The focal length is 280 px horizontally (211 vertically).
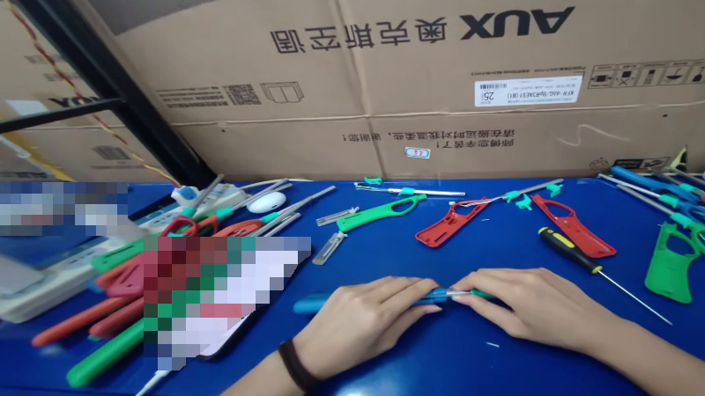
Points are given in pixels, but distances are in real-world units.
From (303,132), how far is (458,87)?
0.284 meters

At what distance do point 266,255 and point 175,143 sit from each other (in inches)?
12.88

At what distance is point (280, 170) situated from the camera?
0.623 metres

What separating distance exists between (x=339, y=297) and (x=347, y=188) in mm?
301

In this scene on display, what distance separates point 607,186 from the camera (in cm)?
38.3

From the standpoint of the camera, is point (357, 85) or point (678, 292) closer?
point (678, 292)

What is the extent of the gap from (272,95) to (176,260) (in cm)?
32.4

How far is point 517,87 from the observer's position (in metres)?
0.325

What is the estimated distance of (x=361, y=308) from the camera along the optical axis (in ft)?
0.843

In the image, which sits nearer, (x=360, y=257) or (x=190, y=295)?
(x=360, y=257)

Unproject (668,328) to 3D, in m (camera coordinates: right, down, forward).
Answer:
(0.284, 0.161, 0.217)

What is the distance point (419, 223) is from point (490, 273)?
6.80 inches

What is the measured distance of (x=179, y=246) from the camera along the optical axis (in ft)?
1.482

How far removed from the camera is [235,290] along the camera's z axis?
51.2 cm

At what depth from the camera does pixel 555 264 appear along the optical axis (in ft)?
0.964

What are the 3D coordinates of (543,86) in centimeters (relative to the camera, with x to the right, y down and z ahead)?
(25.7, -20.2, 31.3)

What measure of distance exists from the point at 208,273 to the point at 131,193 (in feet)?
1.326

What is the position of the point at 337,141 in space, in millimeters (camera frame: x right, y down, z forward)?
(-23, -132, 510)

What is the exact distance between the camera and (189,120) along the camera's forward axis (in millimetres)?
563

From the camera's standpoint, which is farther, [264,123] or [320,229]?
[264,123]

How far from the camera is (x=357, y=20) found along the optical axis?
1.084 feet

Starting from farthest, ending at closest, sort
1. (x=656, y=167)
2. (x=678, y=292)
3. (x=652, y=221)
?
(x=656, y=167), (x=652, y=221), (x=678, y=292)

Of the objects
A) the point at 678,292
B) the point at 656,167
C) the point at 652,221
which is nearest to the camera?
the point at 678,292
